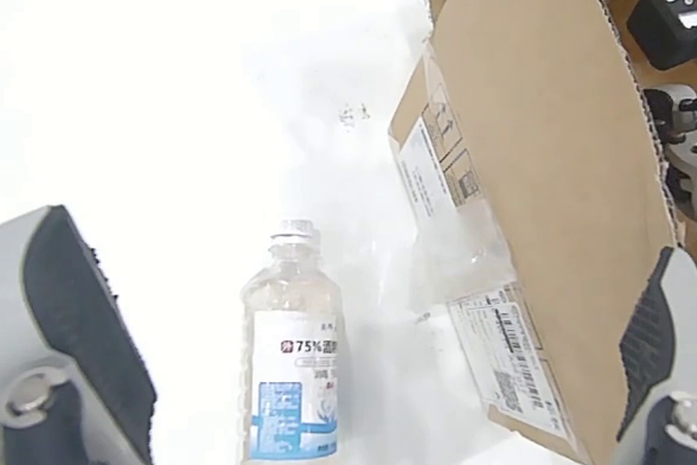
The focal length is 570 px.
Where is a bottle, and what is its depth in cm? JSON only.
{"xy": [292, 305], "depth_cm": 37.1}
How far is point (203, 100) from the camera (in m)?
0.435
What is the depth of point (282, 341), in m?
0.357
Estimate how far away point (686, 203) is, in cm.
32.2
